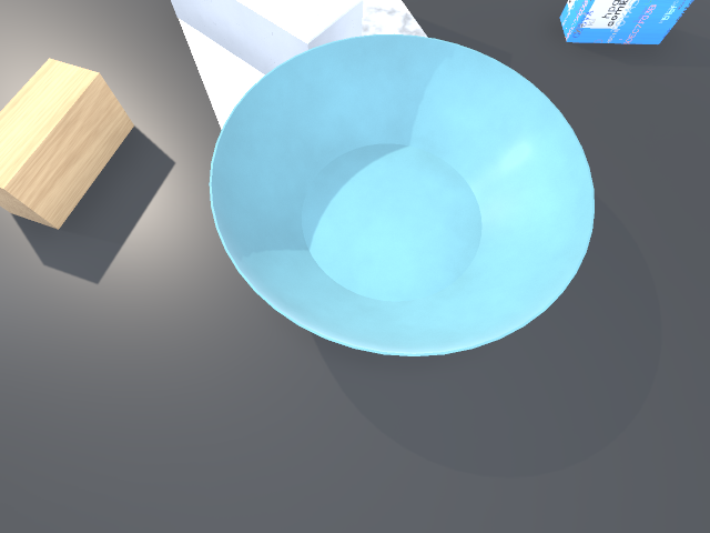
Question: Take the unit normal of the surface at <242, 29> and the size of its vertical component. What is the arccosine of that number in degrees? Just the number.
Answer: 90

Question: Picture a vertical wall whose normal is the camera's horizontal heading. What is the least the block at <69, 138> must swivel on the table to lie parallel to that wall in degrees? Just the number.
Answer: 71

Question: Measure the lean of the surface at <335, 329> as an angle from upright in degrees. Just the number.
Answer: 34

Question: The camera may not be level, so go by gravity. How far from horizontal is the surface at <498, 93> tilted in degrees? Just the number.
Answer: 59

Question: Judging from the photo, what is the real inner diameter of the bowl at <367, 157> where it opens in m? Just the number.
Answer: 0.250

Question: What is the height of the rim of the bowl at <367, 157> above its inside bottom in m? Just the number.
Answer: 0.065

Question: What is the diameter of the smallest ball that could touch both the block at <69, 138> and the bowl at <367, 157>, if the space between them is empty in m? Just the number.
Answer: 0.121

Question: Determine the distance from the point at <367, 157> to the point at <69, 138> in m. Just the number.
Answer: 0.231

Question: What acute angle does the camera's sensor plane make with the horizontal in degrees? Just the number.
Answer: 23

